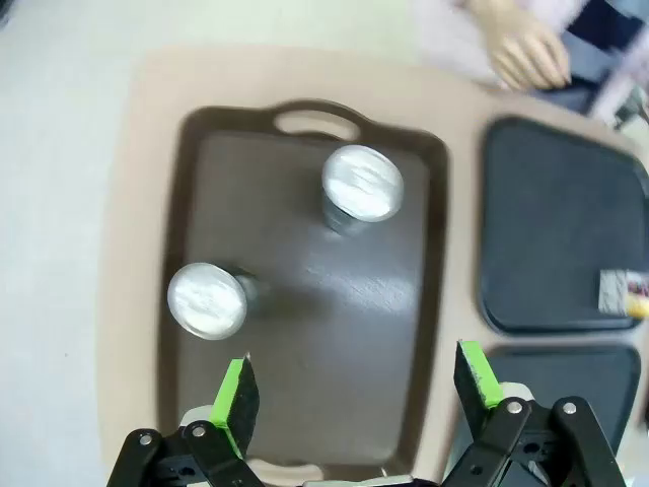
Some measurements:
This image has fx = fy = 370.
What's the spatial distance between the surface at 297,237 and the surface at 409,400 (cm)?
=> ~21.8 centimetres
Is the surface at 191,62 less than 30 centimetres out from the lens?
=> no
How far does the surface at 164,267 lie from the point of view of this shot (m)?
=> ~0.343 metres
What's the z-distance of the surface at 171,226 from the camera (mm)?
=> ~344 millimetres
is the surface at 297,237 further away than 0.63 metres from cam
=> no
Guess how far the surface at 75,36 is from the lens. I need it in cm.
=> ~34.6 centimetres
